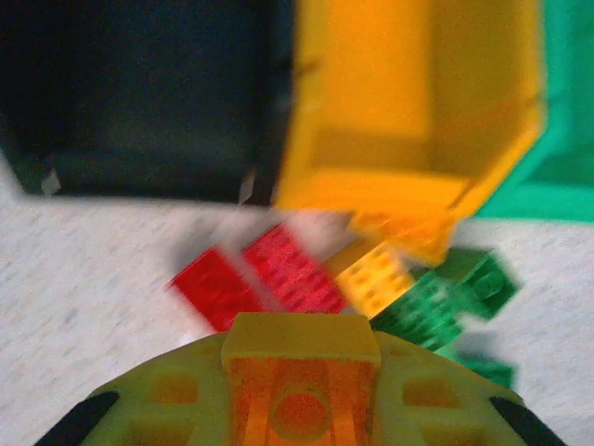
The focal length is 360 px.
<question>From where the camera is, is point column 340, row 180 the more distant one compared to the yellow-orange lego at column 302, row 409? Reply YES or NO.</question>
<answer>YES</answer>
